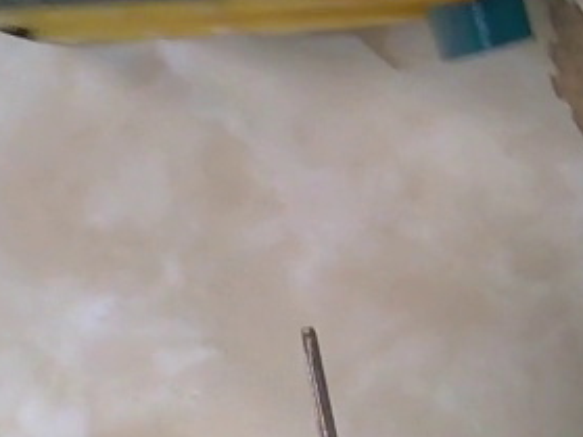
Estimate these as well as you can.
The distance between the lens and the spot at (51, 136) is 22 cm.
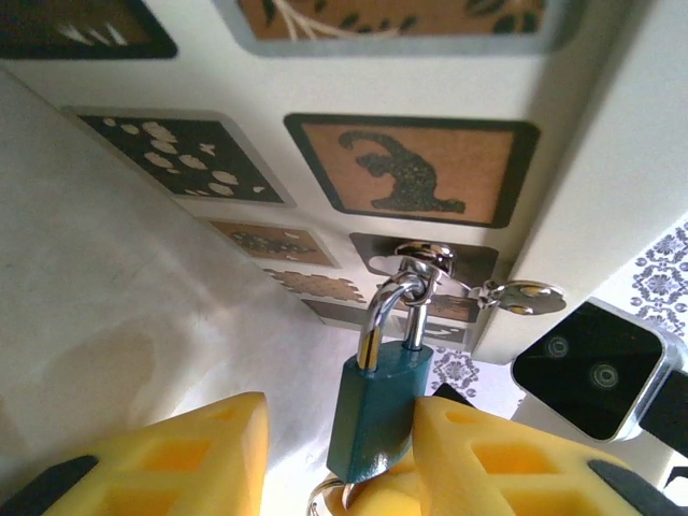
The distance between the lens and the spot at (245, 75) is 5 cm.
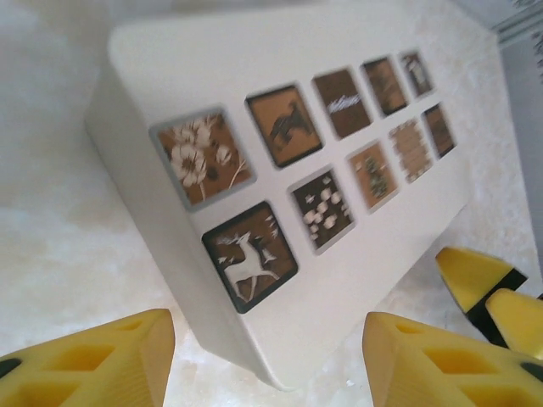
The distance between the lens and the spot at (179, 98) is 14 cm.
